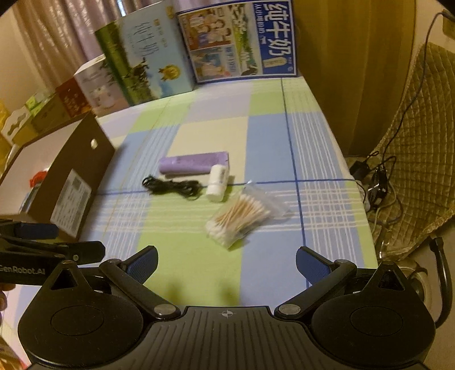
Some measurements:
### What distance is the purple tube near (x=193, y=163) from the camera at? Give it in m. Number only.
0.323

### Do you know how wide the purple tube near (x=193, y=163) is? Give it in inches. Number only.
1.3

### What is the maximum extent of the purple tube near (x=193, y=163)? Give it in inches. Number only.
4.4

